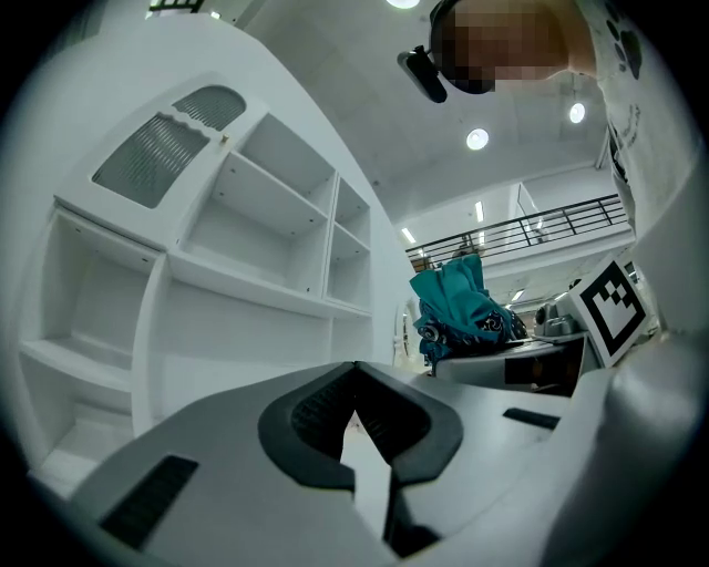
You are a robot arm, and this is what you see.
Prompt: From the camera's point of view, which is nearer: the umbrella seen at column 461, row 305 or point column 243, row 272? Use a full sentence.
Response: Out of the umbrella seen at column 461, row 305 and point column 243, row 272, closest to the camera is the umbrella seen at column 461, row 305.

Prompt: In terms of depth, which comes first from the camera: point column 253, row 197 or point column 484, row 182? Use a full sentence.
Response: Comparing how far point column 253, row 197 and point column 484, row 182 are from the camera, the nearer is point column 253, row 197.

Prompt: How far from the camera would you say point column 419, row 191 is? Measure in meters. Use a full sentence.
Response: In camera coordinates, point column 419, row 191 has a depth of 4.57 metres.

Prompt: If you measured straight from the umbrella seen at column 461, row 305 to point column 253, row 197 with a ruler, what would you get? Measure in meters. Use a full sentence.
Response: Going straight from the umbrella seen at column 461, row 305 to point column 253, row 197 covers 0.67 metres.

